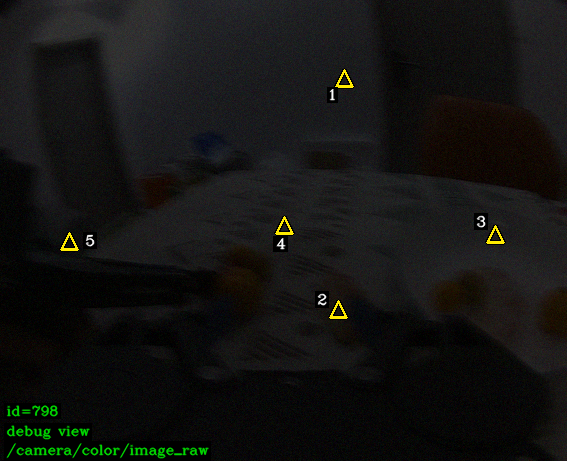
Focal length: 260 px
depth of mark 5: 110.3 cm
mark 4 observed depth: 31.8 cm
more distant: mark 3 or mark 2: mark 3
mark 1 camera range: 137.7 cm
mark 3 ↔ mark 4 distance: 24.6 cm
